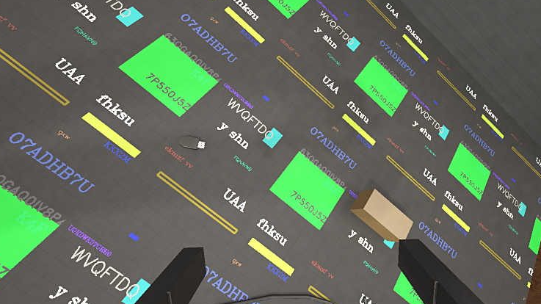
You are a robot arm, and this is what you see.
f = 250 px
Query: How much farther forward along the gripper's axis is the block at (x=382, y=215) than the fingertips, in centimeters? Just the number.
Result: 19.2
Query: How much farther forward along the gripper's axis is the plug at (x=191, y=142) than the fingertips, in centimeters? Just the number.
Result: 17.8
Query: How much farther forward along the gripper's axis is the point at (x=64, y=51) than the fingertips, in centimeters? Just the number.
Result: 17.7
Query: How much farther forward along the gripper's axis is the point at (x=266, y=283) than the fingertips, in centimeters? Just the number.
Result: 14.7
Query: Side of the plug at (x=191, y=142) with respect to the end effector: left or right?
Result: left
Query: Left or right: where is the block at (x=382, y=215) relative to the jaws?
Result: right
